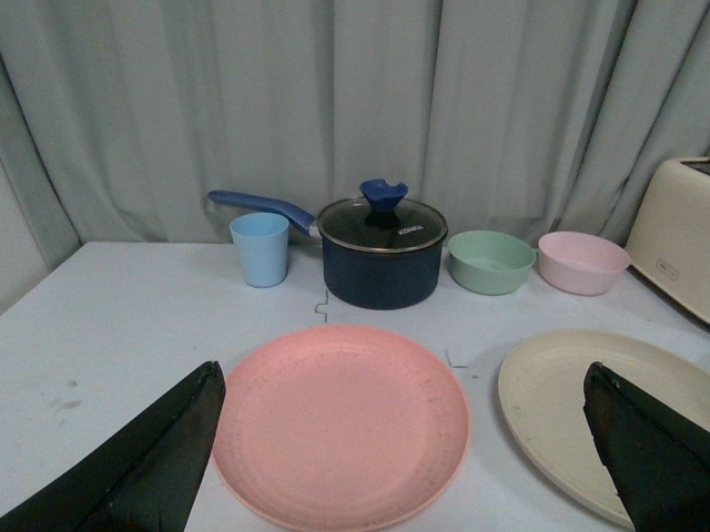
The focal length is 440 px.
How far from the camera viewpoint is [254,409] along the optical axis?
0.420 m

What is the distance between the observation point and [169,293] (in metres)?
0.593

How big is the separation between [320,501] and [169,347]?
0.263 meters

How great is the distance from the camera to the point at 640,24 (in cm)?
52.0

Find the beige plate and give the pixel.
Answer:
(555, 405)

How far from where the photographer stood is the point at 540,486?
0.355m

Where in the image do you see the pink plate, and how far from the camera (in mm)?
(338, 427), 407 mm

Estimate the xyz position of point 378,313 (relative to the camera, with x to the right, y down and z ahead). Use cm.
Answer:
(3.1, 5.2, 56.8)

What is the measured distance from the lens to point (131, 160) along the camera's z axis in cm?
62.0

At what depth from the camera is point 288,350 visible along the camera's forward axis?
1.548 feet

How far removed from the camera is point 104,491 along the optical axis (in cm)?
6.3

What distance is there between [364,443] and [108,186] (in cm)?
53.0

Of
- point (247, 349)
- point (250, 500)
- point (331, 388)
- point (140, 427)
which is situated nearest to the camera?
point (140, 427)

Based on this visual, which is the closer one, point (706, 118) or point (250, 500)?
point (250, 500)

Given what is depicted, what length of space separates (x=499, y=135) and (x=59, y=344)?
600 mm

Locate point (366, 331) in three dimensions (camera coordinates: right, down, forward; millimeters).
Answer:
(13, 66, 491)

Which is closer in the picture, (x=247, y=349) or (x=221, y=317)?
(x=247, y=349)

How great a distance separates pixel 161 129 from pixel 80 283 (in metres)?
0.242

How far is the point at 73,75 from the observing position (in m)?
0.551
